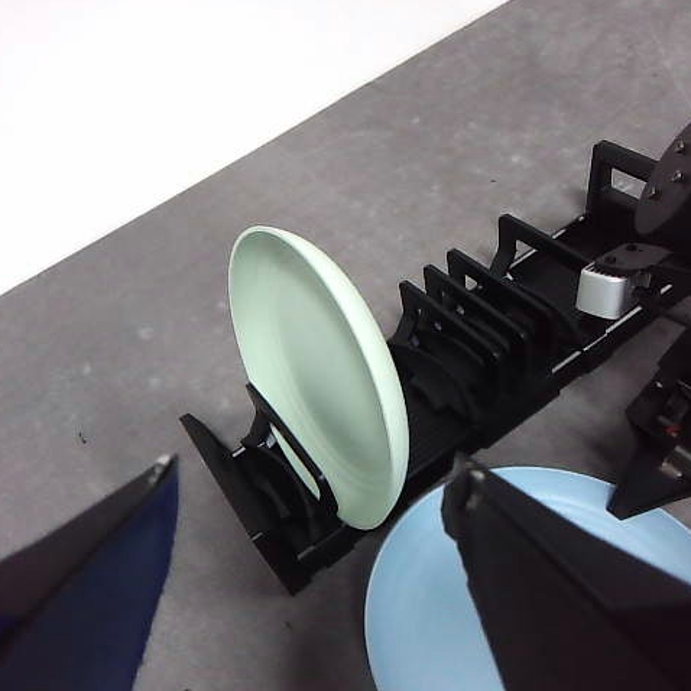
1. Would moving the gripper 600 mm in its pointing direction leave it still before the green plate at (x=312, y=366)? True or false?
false
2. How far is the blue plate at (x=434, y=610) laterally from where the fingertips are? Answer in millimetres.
74 mm right
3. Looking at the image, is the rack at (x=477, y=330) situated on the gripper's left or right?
right
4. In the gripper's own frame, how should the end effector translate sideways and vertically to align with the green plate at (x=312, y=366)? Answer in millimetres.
1 mm left, 100 mm down
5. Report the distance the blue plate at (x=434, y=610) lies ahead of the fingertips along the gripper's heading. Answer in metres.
about 0.210 m
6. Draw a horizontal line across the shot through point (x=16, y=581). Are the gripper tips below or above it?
above
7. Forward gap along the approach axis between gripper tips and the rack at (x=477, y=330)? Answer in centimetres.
about 31.0 cm
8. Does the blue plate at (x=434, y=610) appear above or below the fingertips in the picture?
below
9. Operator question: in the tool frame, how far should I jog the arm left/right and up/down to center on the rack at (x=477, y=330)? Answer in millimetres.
112 mm right, 76 mm down
